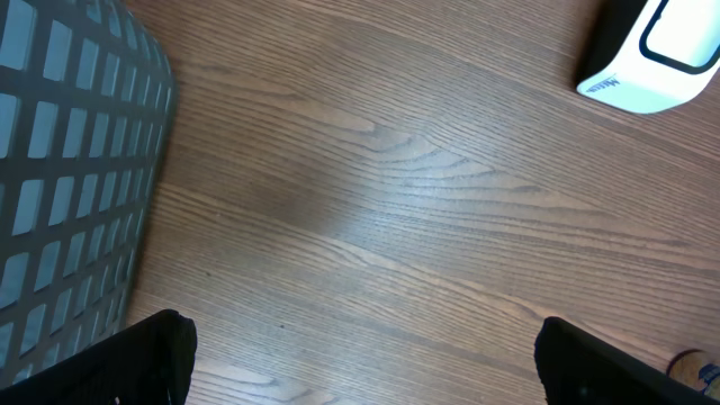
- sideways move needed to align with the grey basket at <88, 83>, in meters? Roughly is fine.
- Compared with the fingertips, the grey basket at <88, 83> sits off to the side by 0.14 meters left.
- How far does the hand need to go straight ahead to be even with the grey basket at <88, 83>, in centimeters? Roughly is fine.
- Only counting the approach direction, the grey basket at <88, 83> is forward of the fingertip plane by 12 centimeters.
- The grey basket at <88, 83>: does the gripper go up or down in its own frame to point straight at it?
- In the end effector's frame, the vertical direction toward the grey basket at <88, 83> is up.
